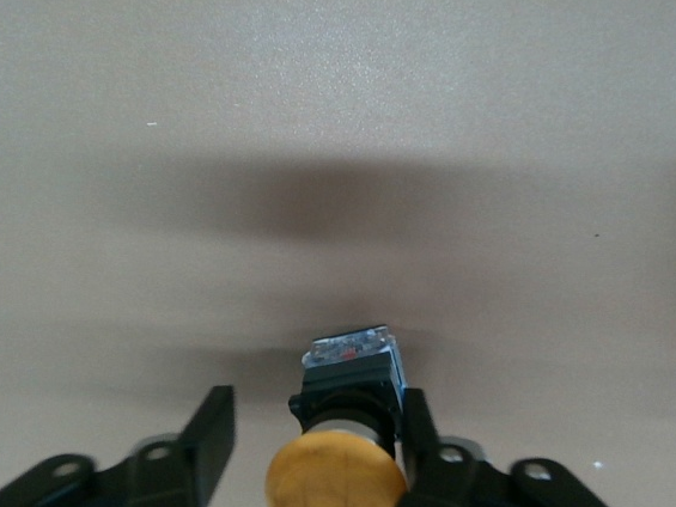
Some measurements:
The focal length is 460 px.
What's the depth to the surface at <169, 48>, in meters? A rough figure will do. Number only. 0.17
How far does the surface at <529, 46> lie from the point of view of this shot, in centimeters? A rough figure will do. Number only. 17
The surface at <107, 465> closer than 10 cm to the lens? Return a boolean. False
